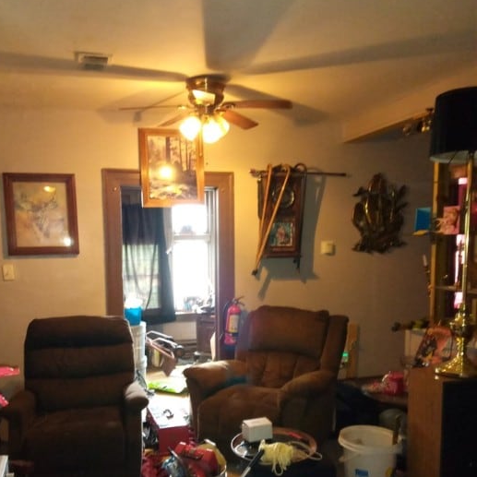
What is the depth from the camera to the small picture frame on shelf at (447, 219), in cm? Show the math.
Edges: (448, 205), (448, 235)
Real span across the line of sight: about 18.2 cm
Span in pixels = 235 - 205 = 30 px
Focal length: about 470 px
Distance = focal length * real span / span in pixels = 470 * 18.2 / 30 = 285.1 cm
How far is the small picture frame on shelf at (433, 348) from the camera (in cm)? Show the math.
Edges: (434, 326), (434, 366)
Real span across the line of sight: about 24.5 cm
Span in pixels = 366 - 326 = 40 px
Distance = focal length * real span / span in pixels = 470 * 24.5 / 40 = 287.9 cm
